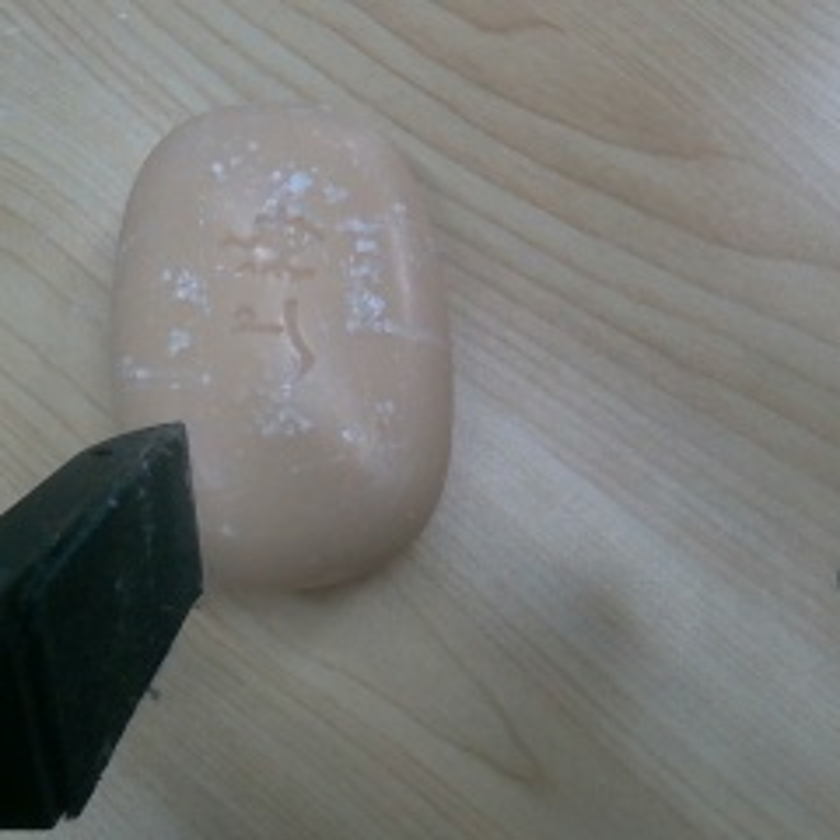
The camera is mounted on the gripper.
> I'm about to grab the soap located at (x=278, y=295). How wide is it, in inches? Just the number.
2
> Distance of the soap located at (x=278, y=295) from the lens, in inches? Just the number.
5
